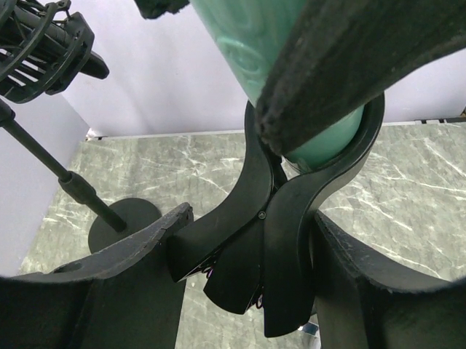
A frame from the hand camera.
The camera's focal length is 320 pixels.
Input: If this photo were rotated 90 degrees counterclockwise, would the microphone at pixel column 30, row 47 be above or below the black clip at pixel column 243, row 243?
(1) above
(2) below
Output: 2
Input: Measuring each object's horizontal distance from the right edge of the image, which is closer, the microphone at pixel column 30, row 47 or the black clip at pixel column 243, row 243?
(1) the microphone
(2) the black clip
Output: 2
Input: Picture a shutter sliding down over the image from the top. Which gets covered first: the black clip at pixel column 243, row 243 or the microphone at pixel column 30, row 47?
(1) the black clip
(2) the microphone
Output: 2
